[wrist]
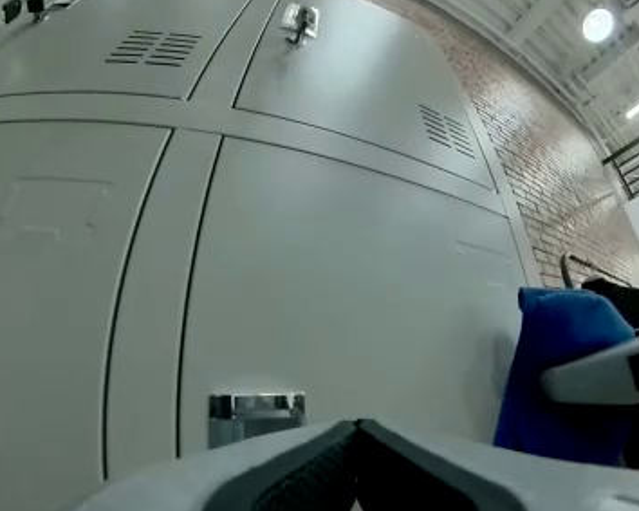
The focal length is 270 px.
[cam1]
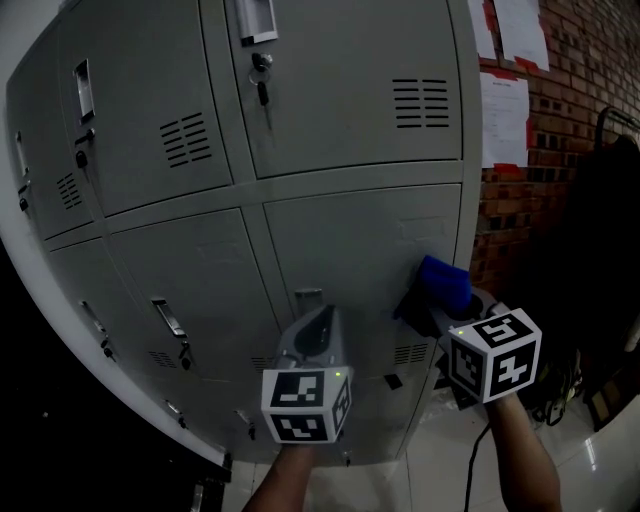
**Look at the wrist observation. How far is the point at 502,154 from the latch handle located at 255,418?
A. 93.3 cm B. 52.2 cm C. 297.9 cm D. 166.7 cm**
D. 166.7 cm

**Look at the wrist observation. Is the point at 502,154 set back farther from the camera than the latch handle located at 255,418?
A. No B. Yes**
B. Yes

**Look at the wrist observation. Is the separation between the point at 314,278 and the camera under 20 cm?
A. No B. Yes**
B. Yes

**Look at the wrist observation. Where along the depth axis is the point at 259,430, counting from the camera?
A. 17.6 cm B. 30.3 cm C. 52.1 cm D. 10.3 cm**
D. 10.3 cm

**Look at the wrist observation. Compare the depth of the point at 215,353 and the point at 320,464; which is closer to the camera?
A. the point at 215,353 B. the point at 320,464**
B. the point at 320,464

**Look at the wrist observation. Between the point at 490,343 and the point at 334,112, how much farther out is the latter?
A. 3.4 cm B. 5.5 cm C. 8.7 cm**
B. 5.5 cm

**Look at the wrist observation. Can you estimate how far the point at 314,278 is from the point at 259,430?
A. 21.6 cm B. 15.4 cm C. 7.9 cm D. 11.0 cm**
C. 7.9 cm

